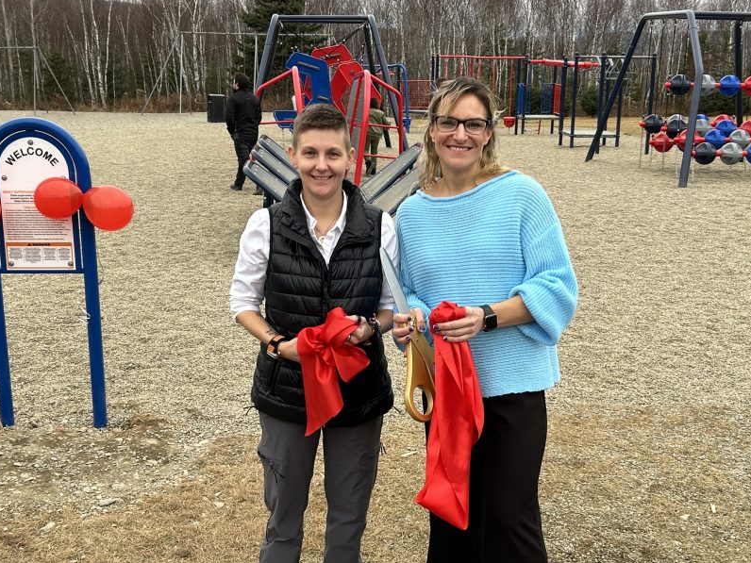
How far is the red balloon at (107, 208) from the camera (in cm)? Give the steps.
Edge pixels: (81, 207), (134, 207)
Real size ≈ 25.1 cm
Apparent size = 134 - 81 = 53 px
Focal length ≈ 830 px
Distance from the camera = focal length × real size / apparent size = 830 × 25.1 / 53 = 393.1 cm
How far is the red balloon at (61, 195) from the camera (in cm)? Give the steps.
Edge pixels: (33, 195), (83, 195)
Real size ≈ 23.6 cm
Apparent size = 83 - 33 = 50 px
Distance from the camera = focal length × real size / apparent size = 830 × 23.6 / 50 = 391.8 cm
